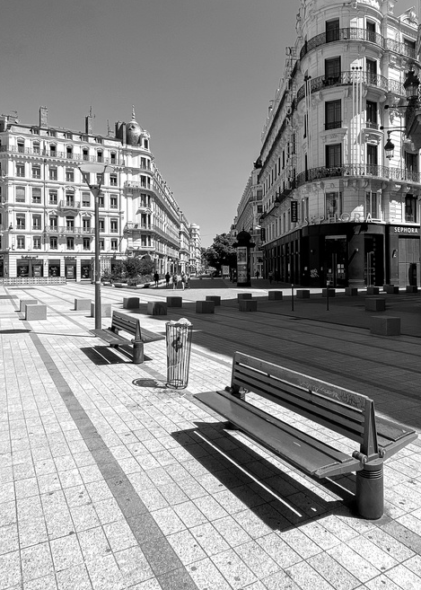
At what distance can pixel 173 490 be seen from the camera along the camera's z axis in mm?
4486

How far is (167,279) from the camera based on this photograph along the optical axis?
2308 inches

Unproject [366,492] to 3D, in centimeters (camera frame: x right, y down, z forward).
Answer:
(130, 159, 379)

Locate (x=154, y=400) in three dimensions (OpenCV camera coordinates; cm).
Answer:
(-80, 155, 720)

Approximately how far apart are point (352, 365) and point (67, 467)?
603 cm

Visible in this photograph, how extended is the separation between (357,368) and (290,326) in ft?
20.5

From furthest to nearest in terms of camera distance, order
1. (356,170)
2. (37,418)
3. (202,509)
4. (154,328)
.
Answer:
(356,170) > (154,328) > (37,418) > (202,509)

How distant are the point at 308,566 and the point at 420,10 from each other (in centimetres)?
2493

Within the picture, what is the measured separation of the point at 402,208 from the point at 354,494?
3609cm

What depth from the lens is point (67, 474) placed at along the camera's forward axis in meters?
4.97

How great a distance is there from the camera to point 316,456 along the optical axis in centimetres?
385

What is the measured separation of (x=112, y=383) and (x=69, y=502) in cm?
396

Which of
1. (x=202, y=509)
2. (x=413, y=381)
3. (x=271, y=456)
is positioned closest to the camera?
(x=202, y=509)

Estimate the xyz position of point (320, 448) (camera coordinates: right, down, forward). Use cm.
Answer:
(97, 131, 401)

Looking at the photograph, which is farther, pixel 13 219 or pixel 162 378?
pixel 13 219

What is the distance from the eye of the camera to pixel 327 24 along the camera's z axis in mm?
34628

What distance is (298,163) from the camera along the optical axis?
41.2 m

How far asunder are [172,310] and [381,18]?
3251 centimetres

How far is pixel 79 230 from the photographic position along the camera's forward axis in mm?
67202

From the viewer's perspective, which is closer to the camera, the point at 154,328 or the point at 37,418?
the point at 37,418

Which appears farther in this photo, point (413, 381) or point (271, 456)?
point (413, 381)

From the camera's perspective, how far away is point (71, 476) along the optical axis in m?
4.93

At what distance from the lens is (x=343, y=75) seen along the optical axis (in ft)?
111
